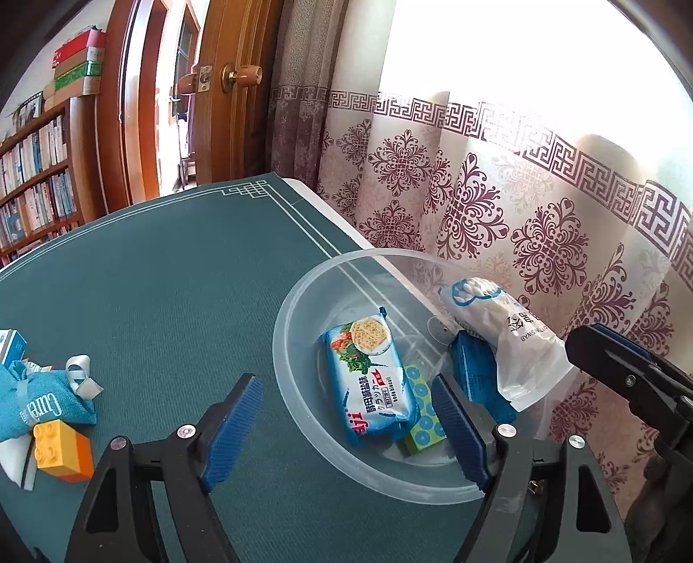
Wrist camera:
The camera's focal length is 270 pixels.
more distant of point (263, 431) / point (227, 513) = point (263, 431)
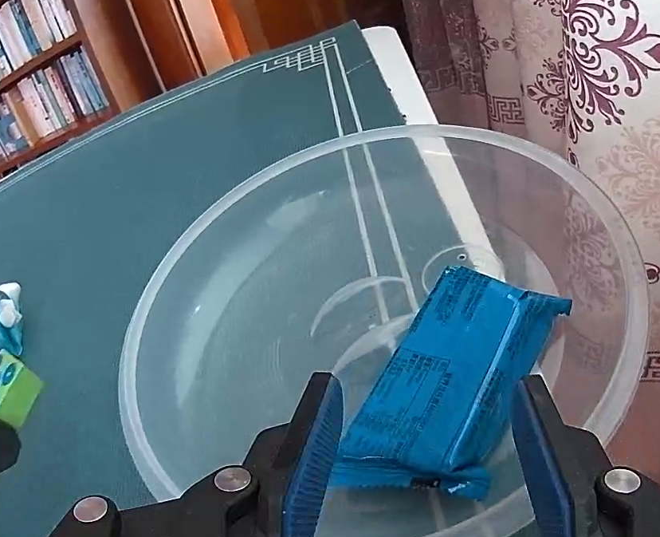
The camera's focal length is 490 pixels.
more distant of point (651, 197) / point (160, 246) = point (160, 246)
